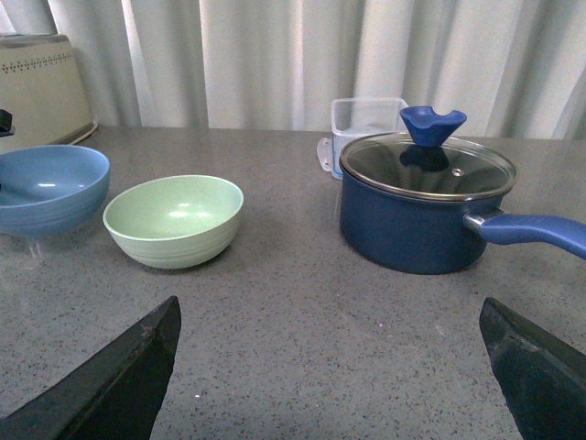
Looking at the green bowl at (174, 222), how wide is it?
12.5 centimetres
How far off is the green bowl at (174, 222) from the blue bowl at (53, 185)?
15.5 centimetres
